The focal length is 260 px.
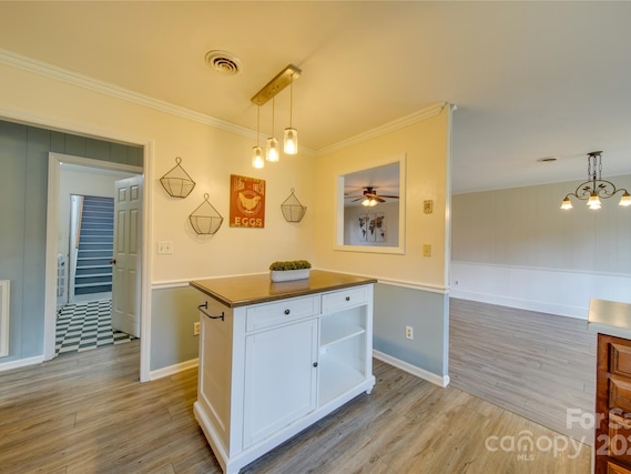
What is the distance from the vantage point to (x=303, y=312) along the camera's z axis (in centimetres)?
161

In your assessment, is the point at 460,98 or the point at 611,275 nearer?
the point at 460,98

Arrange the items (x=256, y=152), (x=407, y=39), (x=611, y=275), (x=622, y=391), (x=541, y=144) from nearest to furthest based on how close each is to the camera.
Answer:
1. (x=622, y=391)
2. (x=407, y=39)
3. (x=256, y=152)
4. (x=541, y=144)
5. (x=611, y=275)

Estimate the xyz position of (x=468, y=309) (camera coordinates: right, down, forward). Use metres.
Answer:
(2.86, 1.34, 4.66)

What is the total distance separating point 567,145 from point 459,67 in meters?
2.30

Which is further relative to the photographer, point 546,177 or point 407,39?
point 546,177

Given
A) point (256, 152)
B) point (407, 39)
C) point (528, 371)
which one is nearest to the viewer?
point (407, 39)

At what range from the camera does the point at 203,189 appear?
2594mm

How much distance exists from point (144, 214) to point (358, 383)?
2.29m

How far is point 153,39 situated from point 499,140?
3.33 metres

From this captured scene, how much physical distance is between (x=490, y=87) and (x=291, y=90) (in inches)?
60.5

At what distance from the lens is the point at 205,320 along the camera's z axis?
66.6 inches

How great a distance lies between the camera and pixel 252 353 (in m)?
1.41

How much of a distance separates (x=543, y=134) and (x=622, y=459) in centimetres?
285

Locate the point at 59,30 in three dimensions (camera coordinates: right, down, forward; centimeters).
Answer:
(-148, -120, 155)

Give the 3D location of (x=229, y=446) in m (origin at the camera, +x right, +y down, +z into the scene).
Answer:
(-0.45, 1.10, 1.37)

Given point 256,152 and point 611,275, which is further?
point 611,275

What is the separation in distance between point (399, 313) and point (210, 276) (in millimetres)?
1957

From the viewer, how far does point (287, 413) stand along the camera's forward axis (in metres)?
1.57

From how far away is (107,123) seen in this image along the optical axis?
83.0 inches

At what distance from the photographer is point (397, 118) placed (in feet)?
8.17

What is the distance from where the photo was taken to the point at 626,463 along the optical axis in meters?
0.98

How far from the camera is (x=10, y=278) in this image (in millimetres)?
2527
